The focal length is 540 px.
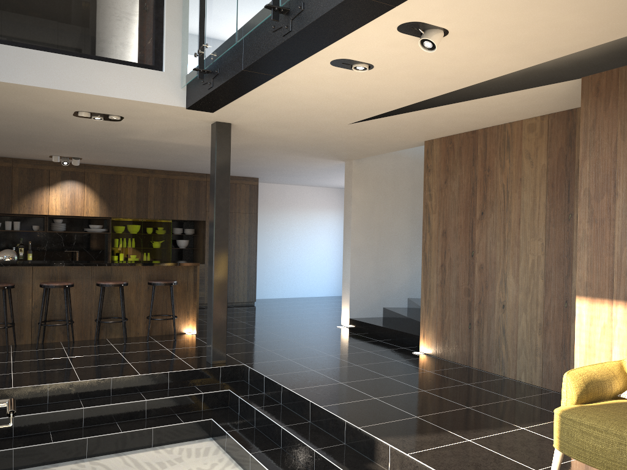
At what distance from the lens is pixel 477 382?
5479 mm

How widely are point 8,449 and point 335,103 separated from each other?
4.09 meters

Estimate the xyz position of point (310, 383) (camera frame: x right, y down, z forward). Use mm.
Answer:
(-27, 1381, 5316)

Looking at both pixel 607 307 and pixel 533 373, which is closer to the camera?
pixel 607 307

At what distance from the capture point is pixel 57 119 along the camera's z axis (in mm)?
6065

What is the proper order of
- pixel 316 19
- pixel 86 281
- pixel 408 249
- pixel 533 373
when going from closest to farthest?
pixel 316 19 < pixel 533 373 < pixel 86 281 < pixel 408 249

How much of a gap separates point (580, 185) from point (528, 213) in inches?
55.0

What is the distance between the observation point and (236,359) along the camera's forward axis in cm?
629

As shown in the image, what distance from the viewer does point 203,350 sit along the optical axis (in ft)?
22.2

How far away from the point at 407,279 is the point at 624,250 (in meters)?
5.22

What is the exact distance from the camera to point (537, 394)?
5104mm

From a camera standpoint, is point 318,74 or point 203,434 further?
point 203,434

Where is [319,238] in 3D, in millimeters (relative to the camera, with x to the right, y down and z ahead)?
(143, -100, 13335)

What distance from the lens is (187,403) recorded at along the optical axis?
5.46m

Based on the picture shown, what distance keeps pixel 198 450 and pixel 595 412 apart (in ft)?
11.3

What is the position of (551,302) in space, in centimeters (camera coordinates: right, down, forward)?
(231, 58, 526)

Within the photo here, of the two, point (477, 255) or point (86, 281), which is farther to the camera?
point (86, 281)

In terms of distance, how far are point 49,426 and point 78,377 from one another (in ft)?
1.97

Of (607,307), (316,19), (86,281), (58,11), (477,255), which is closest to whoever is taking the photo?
(316,19)

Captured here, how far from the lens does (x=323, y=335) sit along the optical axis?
8024 mm

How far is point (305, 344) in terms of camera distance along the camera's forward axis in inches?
285

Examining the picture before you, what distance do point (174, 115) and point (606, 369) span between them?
181 inches

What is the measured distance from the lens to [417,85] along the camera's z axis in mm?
4469
